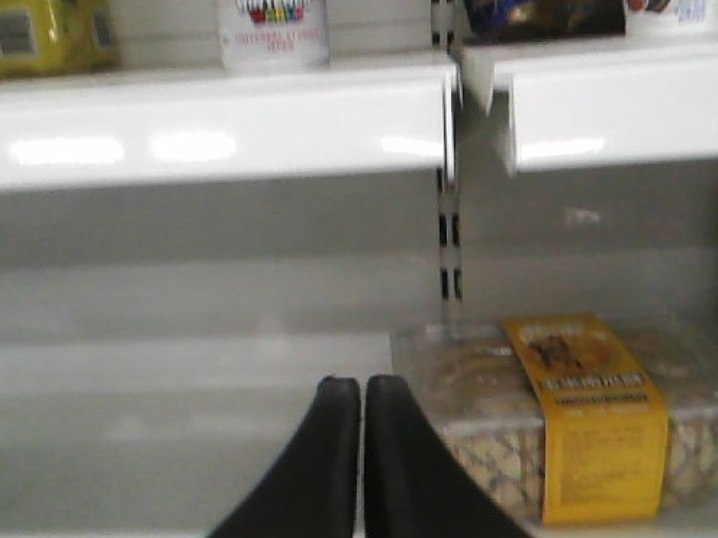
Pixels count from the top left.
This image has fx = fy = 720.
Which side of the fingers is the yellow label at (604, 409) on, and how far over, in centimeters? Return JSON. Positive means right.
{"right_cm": 14.8}
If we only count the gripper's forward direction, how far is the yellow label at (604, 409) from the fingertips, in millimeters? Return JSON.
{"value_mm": 262}
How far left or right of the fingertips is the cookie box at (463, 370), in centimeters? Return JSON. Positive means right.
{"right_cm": 7.6}
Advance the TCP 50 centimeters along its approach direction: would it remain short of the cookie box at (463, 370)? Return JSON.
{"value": false}
